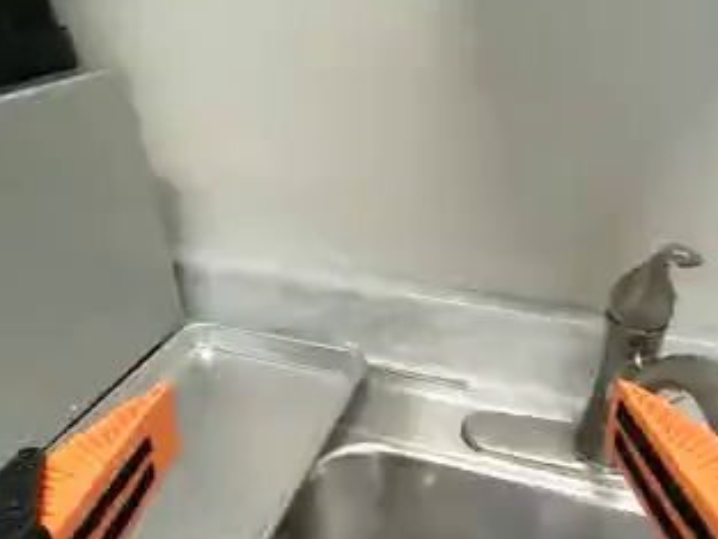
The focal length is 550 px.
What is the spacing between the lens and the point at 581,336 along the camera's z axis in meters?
0.541

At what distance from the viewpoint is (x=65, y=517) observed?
0.124m

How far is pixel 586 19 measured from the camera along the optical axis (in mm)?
430

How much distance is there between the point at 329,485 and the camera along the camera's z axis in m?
0.520

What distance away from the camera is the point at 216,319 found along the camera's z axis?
0.685m

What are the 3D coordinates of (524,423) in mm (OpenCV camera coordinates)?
(165, 153, 534)

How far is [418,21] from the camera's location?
475 millimetres

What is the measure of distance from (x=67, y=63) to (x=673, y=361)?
0.550 meters

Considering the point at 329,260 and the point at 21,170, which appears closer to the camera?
the point at 21,170

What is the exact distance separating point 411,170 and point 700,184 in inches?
10.21

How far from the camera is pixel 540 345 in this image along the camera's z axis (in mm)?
559

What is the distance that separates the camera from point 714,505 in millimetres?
118

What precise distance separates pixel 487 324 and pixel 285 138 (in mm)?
287

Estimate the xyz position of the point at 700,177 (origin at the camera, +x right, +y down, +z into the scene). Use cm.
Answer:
(29.6, -7.9, 45.6)

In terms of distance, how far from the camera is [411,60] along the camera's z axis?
0.493 metres

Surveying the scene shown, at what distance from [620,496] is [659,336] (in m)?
0.156

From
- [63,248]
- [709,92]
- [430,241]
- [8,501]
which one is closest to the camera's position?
[8,501]

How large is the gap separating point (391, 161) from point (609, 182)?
206 millimetres

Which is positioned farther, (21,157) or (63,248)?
(63,248)

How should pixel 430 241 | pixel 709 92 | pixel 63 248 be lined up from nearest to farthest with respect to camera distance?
1. pixel 709 92
2. pixel 63 248
3. pixel 430 241

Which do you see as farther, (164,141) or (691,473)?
(164,141)

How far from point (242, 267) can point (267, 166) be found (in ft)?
0.426

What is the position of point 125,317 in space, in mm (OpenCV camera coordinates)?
(-239, 50, 574)
